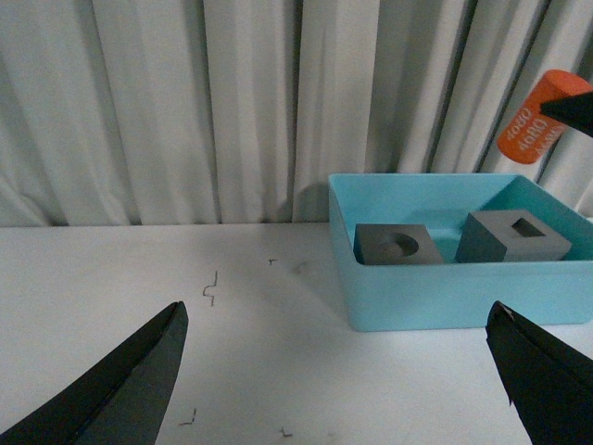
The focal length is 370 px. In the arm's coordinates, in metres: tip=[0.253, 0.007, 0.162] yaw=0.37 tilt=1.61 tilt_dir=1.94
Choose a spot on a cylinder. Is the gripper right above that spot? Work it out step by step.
Cylinder: at (536, 117)
Going straight down, the gripper lands: below the picture
Error right in the picture ≈ 0.179 m
Error up in the picture ≈ 0.214 m
Picture right, in the arm's axes = (cos(yaw), sin(yaw)) = (cos(0.37), sin(0.37)) = (0.932, 0.362)
Picture up, in the arm's axes = (-sin(yaw), cos(yaw)) = (-0.362, 0.932)
Move = error right · picture right + error up · picture up = 0.179 · (0.932, 0.362) + 0.214 · (-0.362, 0.932) = (0.089, 0.264) m
New position = tip + move = (0.253, 0.007) + (0.089, 0.264) = (0.342, 0.271) m
Length of the move = √(0.089² + 0.264²) = 0.279 m
Lined up (within 0.02 m)? 0.279 ≥ 0.02, so no
